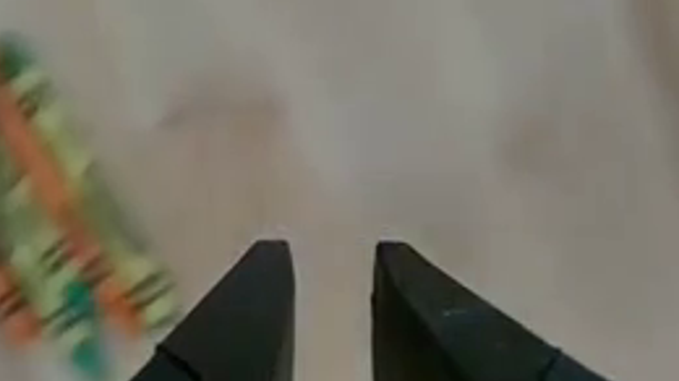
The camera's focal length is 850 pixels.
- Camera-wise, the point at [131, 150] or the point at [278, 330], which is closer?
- That would be the point at [278, 330].
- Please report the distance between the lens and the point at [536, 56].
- Somewhere near 20.8 centimetres.
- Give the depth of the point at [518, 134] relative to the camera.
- It's about 21.0 centimetres away.
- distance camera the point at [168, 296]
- I'd say 22.6 centimetres.
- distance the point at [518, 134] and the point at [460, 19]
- Around 3.1 centimetres.
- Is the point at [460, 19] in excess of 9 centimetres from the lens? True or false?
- true
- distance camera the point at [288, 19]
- It's 21.8 centimetres away.
